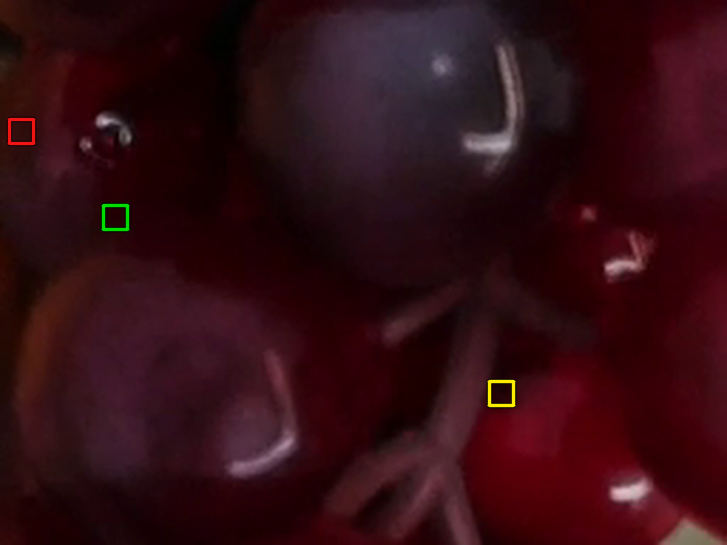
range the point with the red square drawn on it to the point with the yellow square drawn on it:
42 mm
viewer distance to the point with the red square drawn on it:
73 mm
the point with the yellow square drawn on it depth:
58 mm
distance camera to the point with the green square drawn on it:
72 mm
